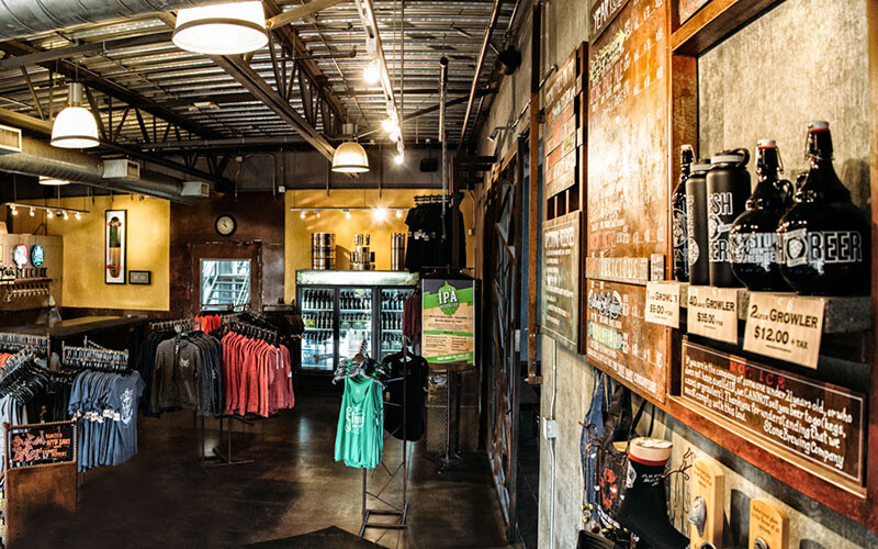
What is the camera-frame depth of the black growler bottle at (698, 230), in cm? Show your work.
Edge pixels: (697, 161), (697, 285)
Physical span across the view ≈ 25.2 cm
Span in pixels = 285 - 161 = 124 px
Focal length ≈ 530 px
Depth = focal length · physical span / span in pixels = 530 · 25.2 / 124 = 107.7 cm
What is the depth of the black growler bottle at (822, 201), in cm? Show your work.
Edge pixels: (824, 121), (823, 296)
Physical span across the view ≈ 24.0 cm
Span in pixels = √((824 - 823)² + (296 - 121)²) = 175 px
Depth = focal length · physical span / span in pixels = 530 · 24.0 / 175 = 72.7 cm
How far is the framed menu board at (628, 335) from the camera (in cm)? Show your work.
Edge pixels: (641, 285), (642, 396)
Physical span across the view ≈ 34.1 cm
Span in pixels = √((642 - 641)² + (396 - 285)²) = 111 px
Depth = focal length · physical span / span in pixels = 530 · 34.1 / 111 = 162.8 cm
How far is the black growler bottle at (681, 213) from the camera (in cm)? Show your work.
Edge pixels: (685, 144), (677, 281)
Physical span across the view ≈ 31.0 cm
Span in pixels = √((685 - 677)² + (281 - 144)²) = 137 px
Depth = focal length · physical span / span in pixels = 530 · 31.0 / 137 = 119.9 cm
